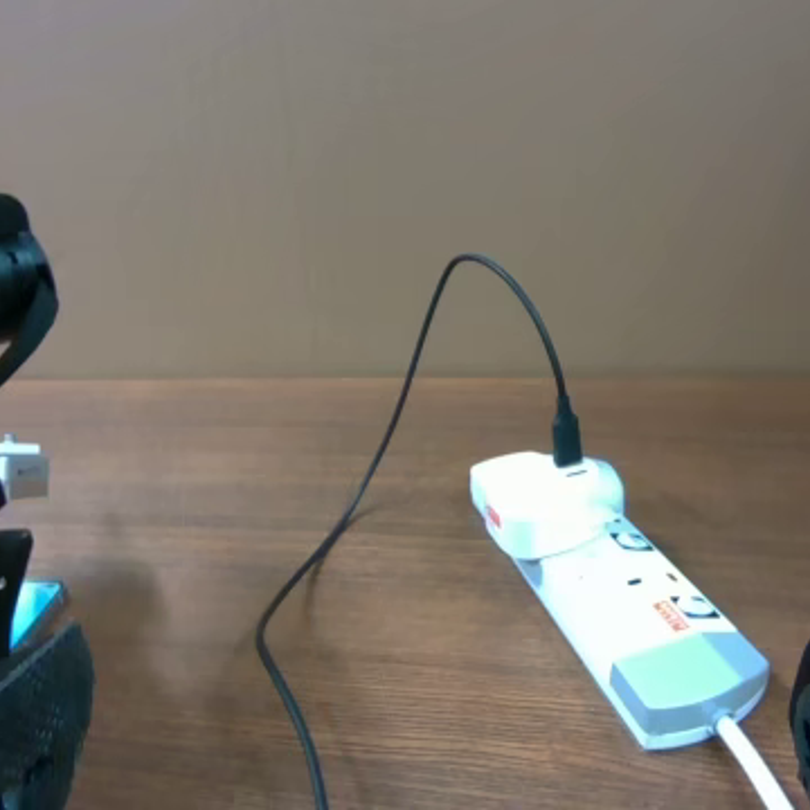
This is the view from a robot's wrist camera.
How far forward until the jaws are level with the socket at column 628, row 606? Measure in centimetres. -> Looks like 19.5 cm.
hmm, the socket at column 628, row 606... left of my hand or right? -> Right for the socket at column 628, row 606.
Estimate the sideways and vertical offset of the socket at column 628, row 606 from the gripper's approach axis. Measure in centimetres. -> Move the gripper 8.4 cm to the right and 15.3 cm down.
